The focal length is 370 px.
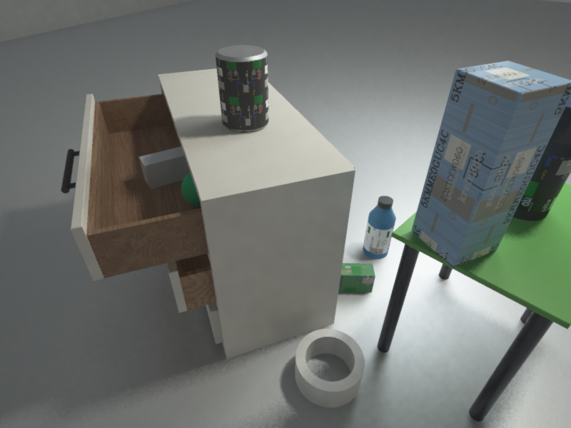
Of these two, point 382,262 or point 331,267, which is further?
point 382,262

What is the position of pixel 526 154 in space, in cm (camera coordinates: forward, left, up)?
(36.1, -23.2, 5.8)

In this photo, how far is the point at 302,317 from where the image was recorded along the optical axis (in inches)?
25.14

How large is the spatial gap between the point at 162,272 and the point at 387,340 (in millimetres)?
467

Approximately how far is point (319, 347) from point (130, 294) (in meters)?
0.384

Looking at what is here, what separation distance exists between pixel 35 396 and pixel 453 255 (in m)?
0.640

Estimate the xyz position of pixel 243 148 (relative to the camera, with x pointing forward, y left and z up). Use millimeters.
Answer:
(532, 59, 93)

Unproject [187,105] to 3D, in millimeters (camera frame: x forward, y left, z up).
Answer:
(659, 173, 191)

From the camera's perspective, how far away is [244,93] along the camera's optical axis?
533 mm

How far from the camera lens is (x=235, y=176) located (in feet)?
1.552

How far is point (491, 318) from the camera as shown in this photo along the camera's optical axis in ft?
2.289

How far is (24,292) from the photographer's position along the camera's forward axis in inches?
29.07

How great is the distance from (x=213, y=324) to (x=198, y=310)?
11.8cm

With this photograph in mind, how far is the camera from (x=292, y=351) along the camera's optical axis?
641 millimetres

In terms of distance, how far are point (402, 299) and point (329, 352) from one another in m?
0.166

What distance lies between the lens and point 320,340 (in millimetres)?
613

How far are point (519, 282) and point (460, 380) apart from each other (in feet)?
0.886

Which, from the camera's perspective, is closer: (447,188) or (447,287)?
(447,188)

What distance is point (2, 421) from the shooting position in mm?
548

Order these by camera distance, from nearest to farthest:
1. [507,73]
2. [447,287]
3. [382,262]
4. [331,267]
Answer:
[507,73], [331,267], [447,287], [382,262]

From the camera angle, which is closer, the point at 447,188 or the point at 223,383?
the point at 447,188

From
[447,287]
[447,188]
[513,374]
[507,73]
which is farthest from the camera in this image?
[447,287]

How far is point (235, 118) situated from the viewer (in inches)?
21.92
